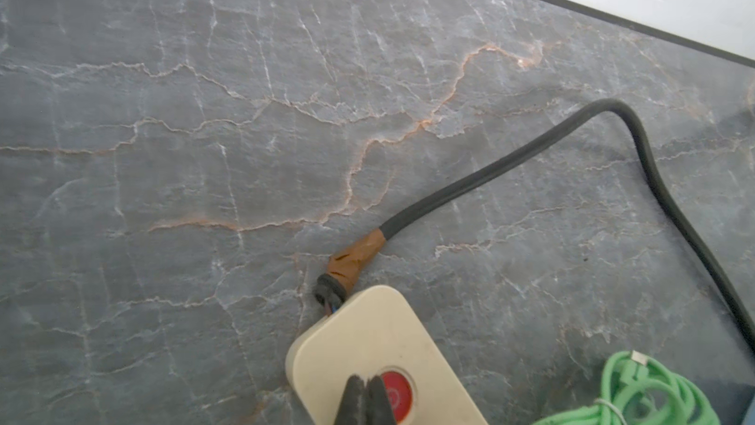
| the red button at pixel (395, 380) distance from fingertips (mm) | 13 |
